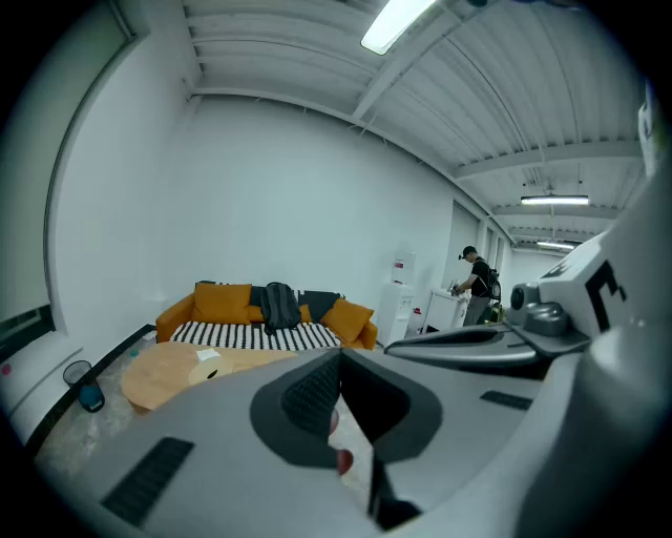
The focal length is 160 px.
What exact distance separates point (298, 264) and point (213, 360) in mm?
1183

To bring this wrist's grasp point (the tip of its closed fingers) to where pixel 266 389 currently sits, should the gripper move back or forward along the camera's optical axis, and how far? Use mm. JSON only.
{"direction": "back", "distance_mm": 54}

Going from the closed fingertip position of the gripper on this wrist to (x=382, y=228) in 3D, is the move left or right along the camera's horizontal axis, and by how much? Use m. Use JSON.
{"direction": "right", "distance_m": 0.578}

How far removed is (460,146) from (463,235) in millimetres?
1727

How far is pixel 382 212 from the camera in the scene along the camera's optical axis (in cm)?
187.1

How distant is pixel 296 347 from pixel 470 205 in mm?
3937

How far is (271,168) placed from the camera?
1.386 m

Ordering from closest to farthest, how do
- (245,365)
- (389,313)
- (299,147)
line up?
(245,365), (299,147), (389,313)

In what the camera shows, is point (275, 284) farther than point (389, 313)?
No

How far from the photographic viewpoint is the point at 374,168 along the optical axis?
69.08 inches

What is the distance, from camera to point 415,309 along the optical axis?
2099 mm

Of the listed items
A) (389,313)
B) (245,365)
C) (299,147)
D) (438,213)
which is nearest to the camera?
(245,365)

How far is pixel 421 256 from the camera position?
219.3cm

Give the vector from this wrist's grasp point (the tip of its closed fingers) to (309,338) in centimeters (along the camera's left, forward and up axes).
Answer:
(22.6, 111.5, -50.7)

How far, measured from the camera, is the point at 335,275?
5.841 feet

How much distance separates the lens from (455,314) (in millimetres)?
2029

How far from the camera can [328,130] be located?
150.1 cm

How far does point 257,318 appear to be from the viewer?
4.269 feet

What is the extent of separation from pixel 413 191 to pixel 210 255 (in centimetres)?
261.0

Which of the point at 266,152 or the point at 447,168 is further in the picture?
the point at 447,168

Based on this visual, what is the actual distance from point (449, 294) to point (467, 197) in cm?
212.9

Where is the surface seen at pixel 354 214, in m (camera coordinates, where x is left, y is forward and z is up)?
(-0.212, 1.753, 0.639)

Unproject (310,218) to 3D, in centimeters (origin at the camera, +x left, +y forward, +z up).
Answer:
(26.8, 159.7, 54.9)

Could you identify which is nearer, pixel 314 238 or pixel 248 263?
pixel 248 263

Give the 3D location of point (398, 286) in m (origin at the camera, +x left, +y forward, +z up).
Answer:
(-0.760, 1.844, -0.194)

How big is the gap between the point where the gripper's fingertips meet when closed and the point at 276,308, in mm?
1380

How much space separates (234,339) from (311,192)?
4.988 ft
